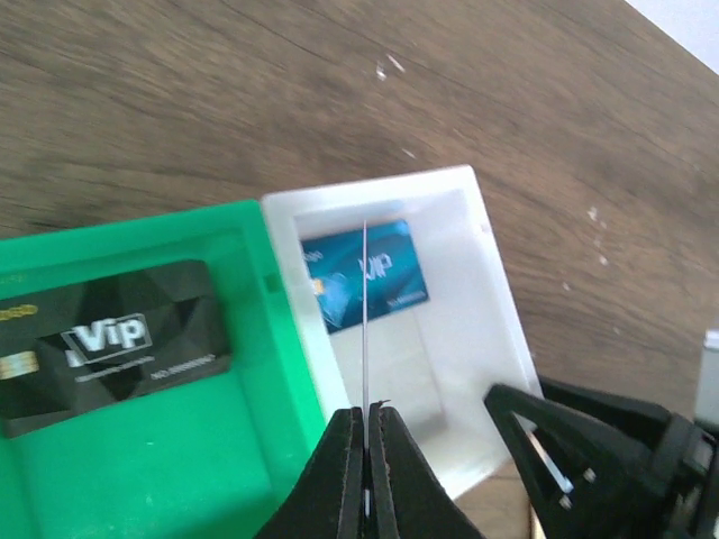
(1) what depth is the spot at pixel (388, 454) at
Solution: 69 millimeters
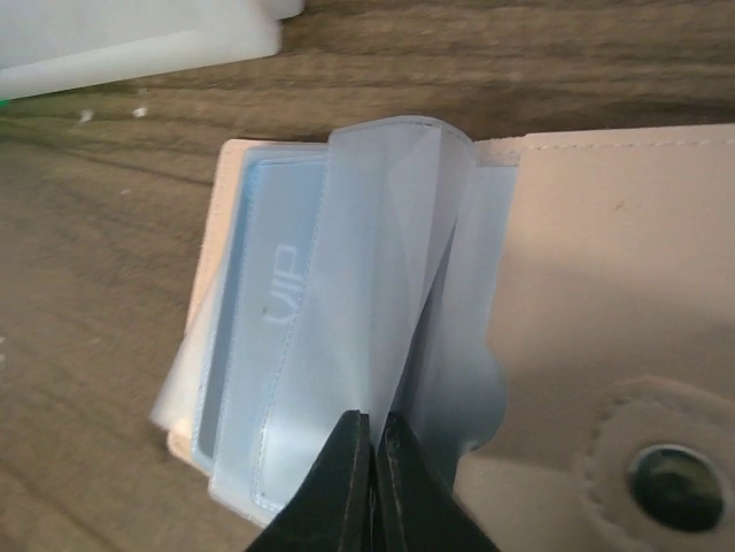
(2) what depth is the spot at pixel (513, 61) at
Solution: 109 millimeters
